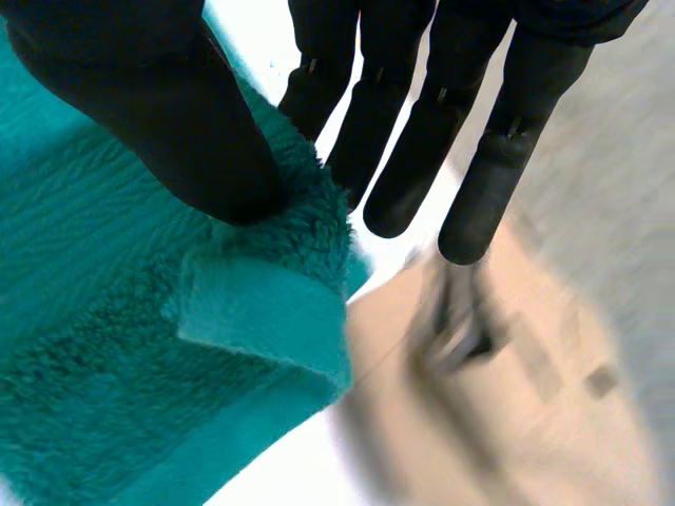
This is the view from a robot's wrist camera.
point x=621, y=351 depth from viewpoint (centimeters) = 57.3
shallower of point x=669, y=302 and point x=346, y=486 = point x=346, y=486
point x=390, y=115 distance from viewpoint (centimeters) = 13.3
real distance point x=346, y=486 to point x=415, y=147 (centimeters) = 18.2
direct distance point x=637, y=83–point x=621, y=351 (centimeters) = 35.2
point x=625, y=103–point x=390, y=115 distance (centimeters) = 48.6
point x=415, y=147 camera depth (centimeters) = 12.8
